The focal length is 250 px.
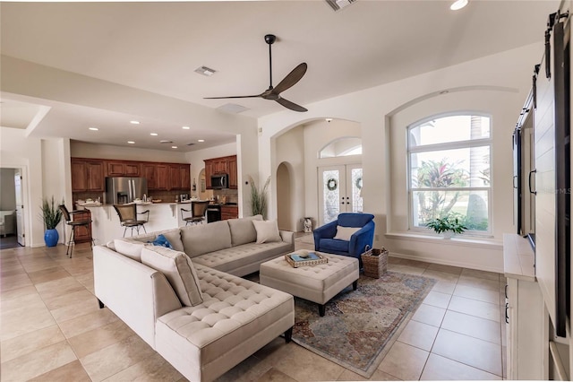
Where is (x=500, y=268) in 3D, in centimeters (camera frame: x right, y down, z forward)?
(325, 118, 387)

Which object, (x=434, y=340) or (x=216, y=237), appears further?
(x=216, y=237)

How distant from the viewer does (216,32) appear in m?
2.88

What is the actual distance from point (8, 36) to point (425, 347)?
207 inches

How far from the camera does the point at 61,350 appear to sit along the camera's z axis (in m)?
2.25

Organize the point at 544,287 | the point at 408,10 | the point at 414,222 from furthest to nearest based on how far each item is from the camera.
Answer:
the point at 414,222 > the point at 408,10 > the point at 544,287

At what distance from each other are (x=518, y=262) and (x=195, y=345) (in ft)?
7.10

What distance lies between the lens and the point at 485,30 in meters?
3.00

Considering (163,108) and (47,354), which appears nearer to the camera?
(47,354)

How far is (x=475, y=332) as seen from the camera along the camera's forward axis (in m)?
2.39

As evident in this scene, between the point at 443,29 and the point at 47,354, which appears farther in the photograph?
the point at 443,29

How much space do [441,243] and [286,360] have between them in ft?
11.6

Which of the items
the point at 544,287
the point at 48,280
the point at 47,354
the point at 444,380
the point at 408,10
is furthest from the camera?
the point at 48,280

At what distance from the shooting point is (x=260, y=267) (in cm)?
319

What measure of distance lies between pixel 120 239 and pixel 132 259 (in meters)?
0.62

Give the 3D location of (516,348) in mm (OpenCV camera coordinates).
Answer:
(1306, 894, 1446)

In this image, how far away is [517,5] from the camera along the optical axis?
2.58 m

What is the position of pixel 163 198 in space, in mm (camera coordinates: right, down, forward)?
(-4557, 282, 9414)

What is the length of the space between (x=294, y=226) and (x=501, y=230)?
4.94 m

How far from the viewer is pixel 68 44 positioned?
2979mm

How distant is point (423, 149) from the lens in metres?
4.82

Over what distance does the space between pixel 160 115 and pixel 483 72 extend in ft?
17.5

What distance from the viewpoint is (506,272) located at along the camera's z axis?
149 cm
